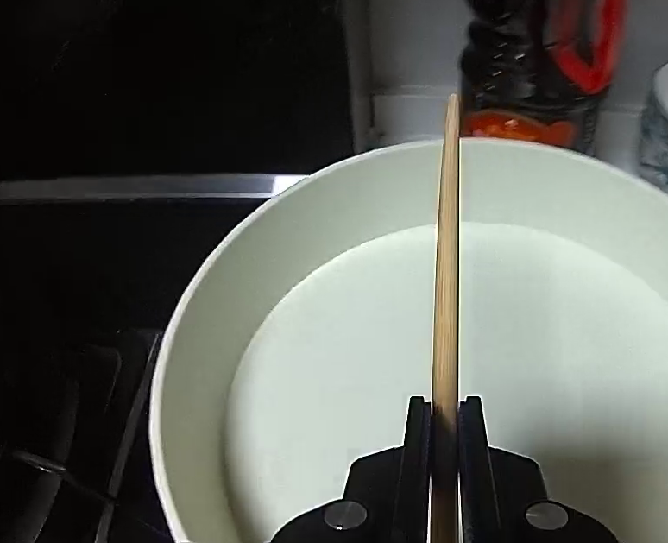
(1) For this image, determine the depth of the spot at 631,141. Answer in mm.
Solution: 370 mm.
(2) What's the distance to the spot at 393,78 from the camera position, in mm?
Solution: 415 mm.
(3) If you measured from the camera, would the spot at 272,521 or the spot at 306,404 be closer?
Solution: The spot at 272,521.
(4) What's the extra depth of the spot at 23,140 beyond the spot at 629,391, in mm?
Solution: 186 mm.
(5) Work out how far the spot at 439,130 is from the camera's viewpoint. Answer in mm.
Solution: 419 mm.
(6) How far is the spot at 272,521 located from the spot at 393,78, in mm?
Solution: 341 mm.
